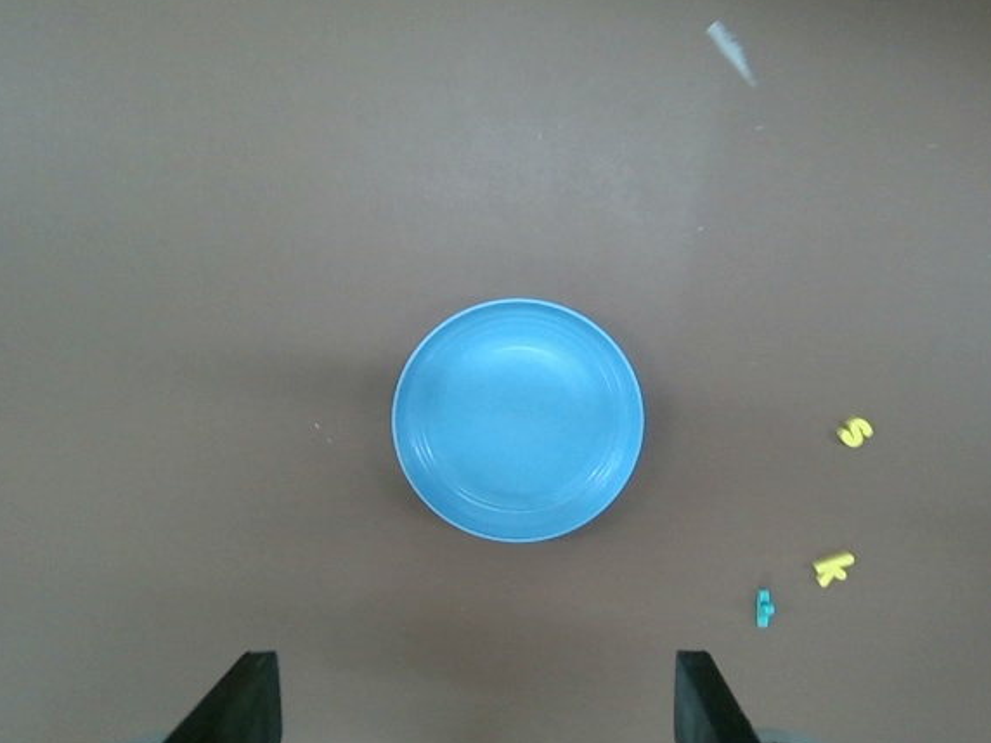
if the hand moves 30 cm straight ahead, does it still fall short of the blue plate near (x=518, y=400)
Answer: yes
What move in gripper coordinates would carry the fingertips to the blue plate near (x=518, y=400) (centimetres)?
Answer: 0.7 cm to the right, 3.8 cm up and 38.3 cm forward
